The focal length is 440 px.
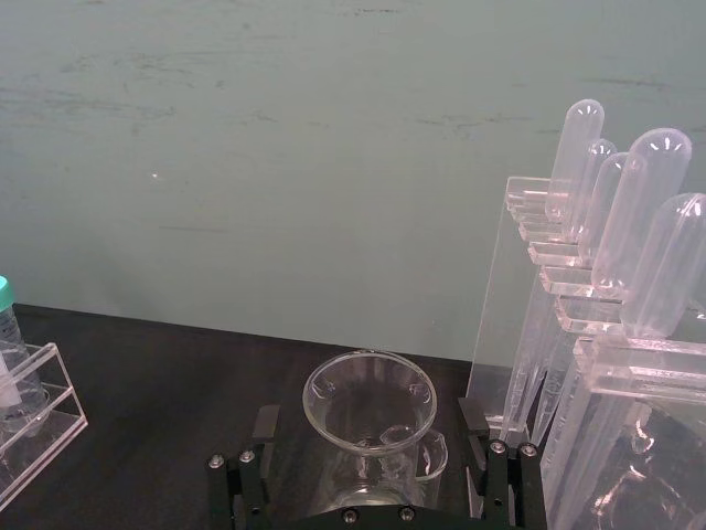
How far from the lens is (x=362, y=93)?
1.799 feet

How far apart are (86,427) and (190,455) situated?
86 millimetres

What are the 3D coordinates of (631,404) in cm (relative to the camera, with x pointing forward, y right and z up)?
(13.5, 8.8, -4.4)

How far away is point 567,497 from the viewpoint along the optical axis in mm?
159

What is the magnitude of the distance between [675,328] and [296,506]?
9.17 inches

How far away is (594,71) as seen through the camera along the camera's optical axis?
0.490 m

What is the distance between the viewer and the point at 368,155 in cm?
58.7

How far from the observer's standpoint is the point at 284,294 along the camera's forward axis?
73.6 centimetres

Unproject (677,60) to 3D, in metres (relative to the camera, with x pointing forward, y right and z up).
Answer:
(0.472, 0.357, 0.225)

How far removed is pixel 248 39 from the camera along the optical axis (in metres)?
0.544

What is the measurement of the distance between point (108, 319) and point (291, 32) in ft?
1.287

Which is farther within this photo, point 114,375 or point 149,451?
point 114,375

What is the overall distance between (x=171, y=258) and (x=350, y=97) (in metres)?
0.412

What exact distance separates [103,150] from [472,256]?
1.909 feet

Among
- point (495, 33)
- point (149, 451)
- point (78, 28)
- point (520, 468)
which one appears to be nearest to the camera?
point (520, 468)

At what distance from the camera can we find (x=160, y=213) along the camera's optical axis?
699mm

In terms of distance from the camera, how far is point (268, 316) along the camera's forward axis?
76.9 cm

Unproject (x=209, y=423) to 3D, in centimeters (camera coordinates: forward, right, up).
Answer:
(32.1, -10.6, -11.7)

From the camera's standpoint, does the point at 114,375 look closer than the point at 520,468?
No

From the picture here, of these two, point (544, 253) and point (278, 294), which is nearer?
point (544, 253)

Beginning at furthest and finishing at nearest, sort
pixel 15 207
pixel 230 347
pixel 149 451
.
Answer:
pixel 15 207
pixel 230 347
pixel 149 451

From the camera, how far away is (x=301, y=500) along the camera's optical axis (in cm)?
26.9

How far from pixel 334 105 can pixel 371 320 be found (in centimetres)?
34.9
